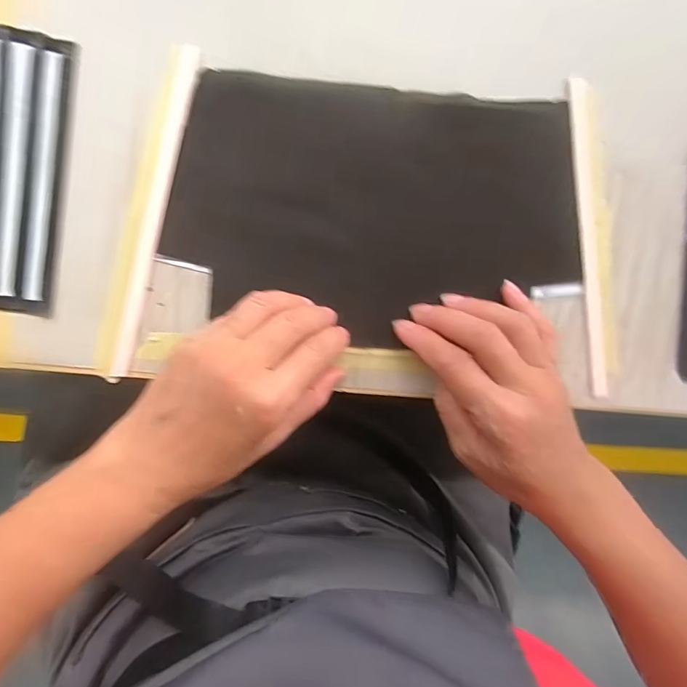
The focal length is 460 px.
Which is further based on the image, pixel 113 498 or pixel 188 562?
pixel 188 562

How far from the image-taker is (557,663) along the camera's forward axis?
0.844ft

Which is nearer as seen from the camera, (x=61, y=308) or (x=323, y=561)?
(x=61, y=308)

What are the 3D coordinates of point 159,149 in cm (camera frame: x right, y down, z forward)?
(-11.9, -12.4, 29.2)

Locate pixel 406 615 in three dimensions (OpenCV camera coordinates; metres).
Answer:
(0.034, 0.148, 0.248)

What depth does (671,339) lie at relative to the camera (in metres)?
0.330

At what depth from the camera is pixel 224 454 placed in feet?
0.783

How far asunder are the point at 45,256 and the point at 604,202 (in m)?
0.377

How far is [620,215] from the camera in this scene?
1.074 feet

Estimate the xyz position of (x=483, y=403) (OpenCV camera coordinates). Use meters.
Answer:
(0.081, 0.035, 0.266)

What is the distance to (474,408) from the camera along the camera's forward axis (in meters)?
0.270

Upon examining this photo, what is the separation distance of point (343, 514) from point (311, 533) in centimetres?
3.2

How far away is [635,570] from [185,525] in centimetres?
32.9

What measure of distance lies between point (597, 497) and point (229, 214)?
31.2 centimetres

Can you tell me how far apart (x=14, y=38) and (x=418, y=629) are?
1.371 feet

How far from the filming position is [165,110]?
29.2 centimetres

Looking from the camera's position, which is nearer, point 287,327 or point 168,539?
point 287,327

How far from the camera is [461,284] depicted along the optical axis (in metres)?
0.431

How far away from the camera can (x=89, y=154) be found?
0.288m

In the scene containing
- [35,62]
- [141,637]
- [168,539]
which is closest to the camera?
[35,62]

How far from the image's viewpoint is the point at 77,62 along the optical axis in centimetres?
28.7

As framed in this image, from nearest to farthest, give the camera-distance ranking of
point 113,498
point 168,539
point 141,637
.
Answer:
point 113,498 < point 141,637 < point 168,539

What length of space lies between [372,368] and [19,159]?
26.3 centimetres
